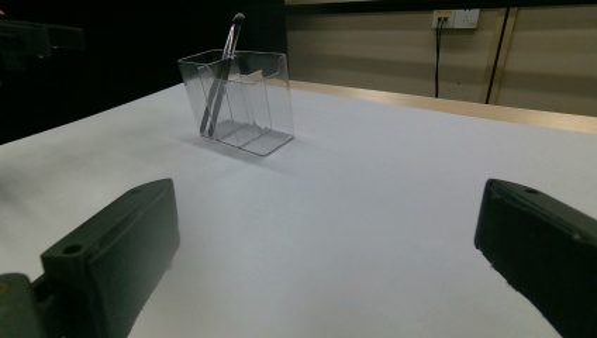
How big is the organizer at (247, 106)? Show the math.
Physical size ≈ 11.3 cm
Opposite edges: (231, 57), (241, 148)
Size in the image = √((241 - 231)² + (148 - 57)²) = 92 px
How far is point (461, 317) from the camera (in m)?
0.168
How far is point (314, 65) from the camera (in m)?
1.720
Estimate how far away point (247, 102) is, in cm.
31.7
